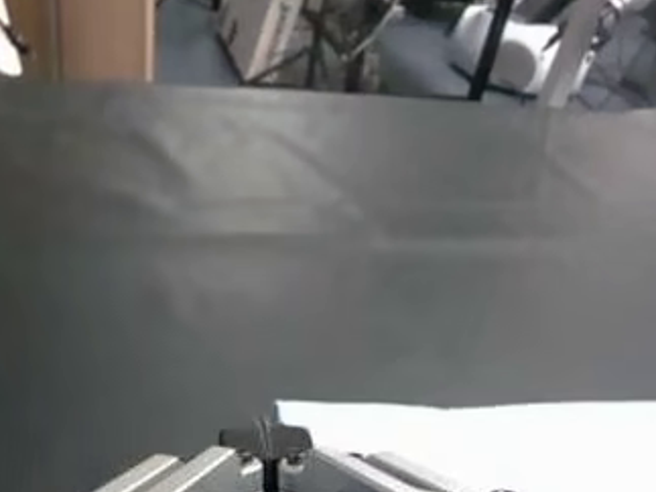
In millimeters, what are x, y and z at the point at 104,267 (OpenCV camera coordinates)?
(-106, 10, 304)

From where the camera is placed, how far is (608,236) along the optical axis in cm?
41.5

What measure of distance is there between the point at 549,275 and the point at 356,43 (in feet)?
6.477

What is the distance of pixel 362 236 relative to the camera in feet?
1.202

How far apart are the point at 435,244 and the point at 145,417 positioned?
193 mm

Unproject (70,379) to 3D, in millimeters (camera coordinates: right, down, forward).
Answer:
(-101, 52, 247)

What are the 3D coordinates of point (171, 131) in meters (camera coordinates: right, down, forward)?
(-0.102, -0.074, 0.425)

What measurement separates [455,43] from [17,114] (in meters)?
3.020

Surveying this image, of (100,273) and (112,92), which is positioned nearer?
(100,273)

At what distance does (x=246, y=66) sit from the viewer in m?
2.580

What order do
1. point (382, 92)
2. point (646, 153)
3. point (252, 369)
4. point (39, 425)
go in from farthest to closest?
point (382, 92), point (646, 153), point (252, 369), point (39, 425)

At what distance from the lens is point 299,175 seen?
407 mm

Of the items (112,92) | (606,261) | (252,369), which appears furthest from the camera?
(112,92)

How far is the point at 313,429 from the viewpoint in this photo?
25.1cm

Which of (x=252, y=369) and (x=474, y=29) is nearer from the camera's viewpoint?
(x=252, y=369)

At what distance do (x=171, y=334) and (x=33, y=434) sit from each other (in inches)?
2.85

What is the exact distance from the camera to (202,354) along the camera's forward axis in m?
0.272

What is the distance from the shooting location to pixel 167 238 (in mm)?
332

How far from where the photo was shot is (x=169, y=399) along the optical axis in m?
0.250

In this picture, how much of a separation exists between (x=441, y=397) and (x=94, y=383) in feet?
0.462

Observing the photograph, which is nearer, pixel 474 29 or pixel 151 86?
pixel 151 86

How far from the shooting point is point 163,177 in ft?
1.238

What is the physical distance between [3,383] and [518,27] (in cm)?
289.9
